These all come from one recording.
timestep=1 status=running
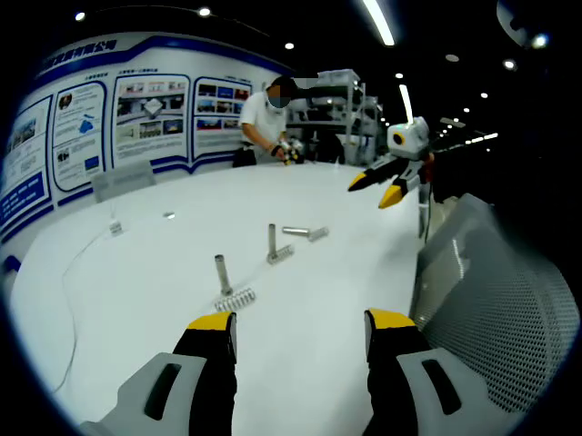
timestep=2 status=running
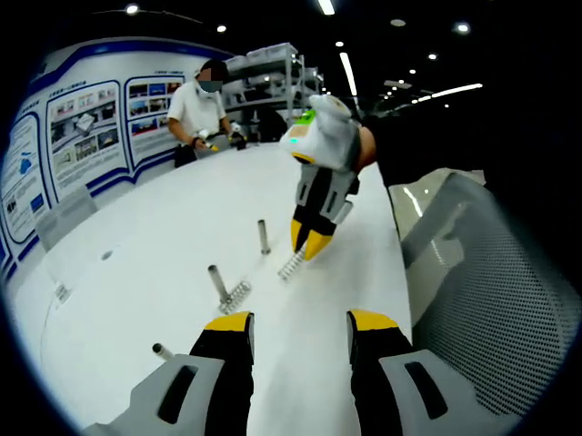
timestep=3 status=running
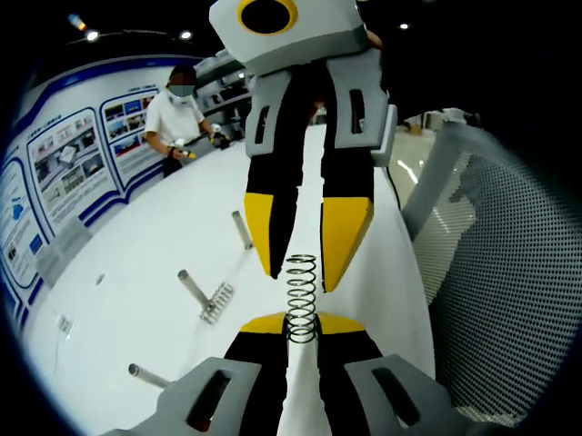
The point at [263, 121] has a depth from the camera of 102 mm.
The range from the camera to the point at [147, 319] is 179 mm.
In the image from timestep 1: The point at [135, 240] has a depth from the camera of 329 mm.
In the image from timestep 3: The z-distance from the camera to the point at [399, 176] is 2066 mm.
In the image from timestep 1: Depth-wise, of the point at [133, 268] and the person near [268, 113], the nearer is the point at [133, 268].
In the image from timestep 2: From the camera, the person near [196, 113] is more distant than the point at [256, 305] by 904 mm.
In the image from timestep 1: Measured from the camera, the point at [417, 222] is 508 mm away.
